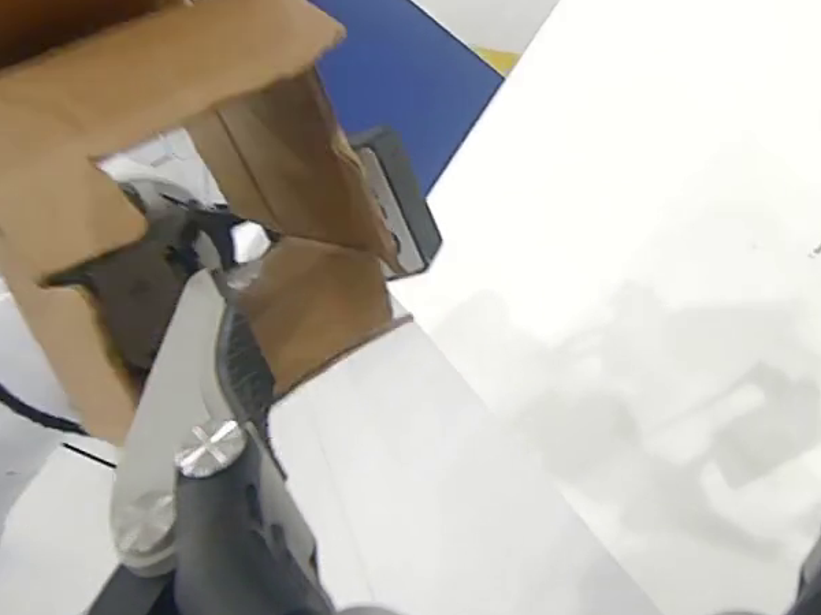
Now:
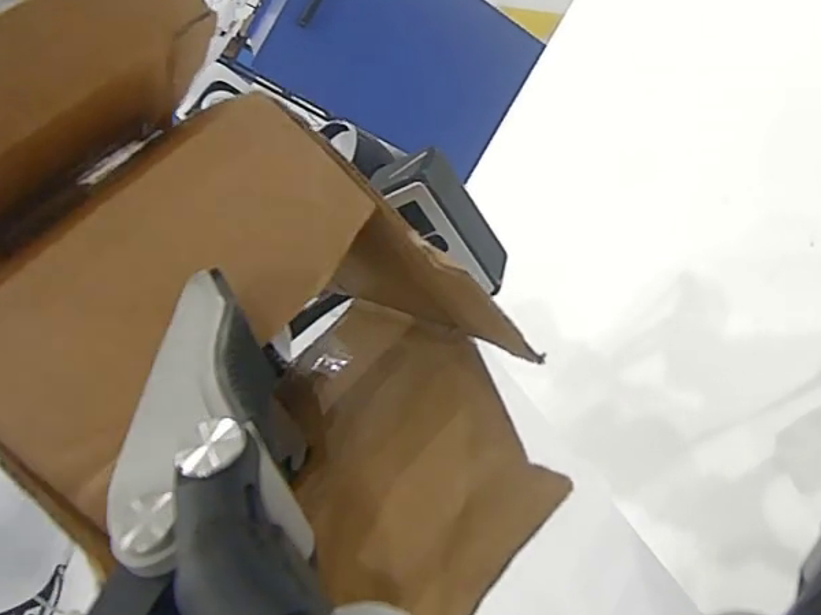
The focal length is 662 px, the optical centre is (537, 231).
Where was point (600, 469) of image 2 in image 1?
[542, 468]
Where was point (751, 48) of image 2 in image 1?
[700, 76]
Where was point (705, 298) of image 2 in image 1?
[649, 304]
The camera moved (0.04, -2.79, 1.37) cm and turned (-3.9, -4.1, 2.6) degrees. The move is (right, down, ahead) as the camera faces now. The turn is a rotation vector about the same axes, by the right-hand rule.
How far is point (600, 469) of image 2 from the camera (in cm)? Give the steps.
Match in image 1: (542, 468)
Lens distortion: small
With the camera's turn undone = (542, 468) rotated by (3.9, 4.1, -2.6) degrees = (598, 418)
Parallax in y = 418 - 469 = -51 px
Pixels from centre = 418 - 231 = 187 px
Depth = (focal length · move down - pixels from centre · move ahead) / parallax = (662 · (-2.79) - 187 · 1.37) / (-51) = (-1846.98 - 256.19) / (-51) = -2103.17 / (-51) = 41.2 cm
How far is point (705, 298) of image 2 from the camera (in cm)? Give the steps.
Match in image 1: (649, 304)
Lens distortion: small
With the camera's turn undone = (649, 304) rotated by (3.9, 4.1, -2.6) degrees = (700, 253)
Parallax in y = 253 - 298 = -45 px
Pixels from centre = 253 - 231 = 22 px
Depth = (focal length · move down - pixels from centre · move ahead) / parallax = (662 · (-2.79) - 22 · 1.37) / (-45) = (-1846.98 - 30.14) / (-45) = -1877.12 / (-45) = 41.7 cm
